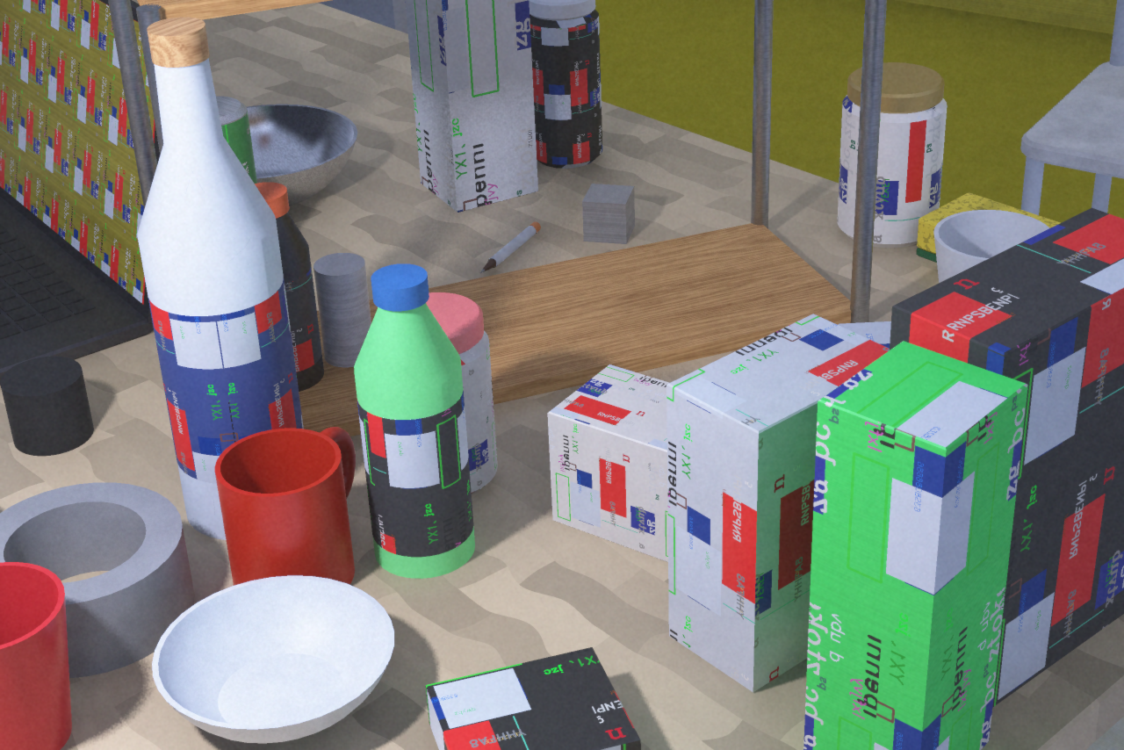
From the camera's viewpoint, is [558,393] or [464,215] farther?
[464,215]

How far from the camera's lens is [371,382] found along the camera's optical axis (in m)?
0.94

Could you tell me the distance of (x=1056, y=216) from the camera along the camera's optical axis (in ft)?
11.60

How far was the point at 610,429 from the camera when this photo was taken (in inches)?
38.64

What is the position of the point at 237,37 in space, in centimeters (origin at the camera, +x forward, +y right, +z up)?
(181.5, -33.5, 34.9)

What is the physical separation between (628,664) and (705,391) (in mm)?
164

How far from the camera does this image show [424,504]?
3.182 ft

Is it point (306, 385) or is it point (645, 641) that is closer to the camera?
point (645, 641)

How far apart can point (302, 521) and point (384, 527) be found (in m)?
0.06

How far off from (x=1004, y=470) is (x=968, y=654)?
3.70 inches

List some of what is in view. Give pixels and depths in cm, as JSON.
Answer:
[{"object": "bowl", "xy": [274, 658], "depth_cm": 93.2}, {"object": "cube", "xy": [608, 213], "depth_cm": 134.8}]

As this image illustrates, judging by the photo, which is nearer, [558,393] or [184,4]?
[184,4]

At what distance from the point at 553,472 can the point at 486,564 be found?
0.07m

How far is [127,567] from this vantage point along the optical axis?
36.72 inches

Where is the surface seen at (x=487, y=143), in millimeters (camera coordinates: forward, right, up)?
(1405, -59, 185)

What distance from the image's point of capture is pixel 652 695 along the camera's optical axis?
901mm

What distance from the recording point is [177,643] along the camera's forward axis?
0.91 metres

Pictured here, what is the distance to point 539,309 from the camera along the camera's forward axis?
124.7 centimetres
